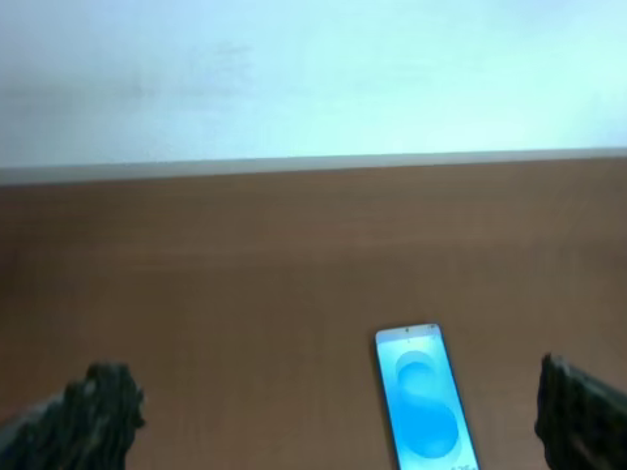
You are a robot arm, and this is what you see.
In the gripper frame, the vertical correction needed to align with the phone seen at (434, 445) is 0.288 m down.
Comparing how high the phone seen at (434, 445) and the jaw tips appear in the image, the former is lower.
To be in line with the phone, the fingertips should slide 0.090 m right.
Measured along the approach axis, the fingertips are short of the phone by 0.206 m.
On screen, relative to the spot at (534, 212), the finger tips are lower.
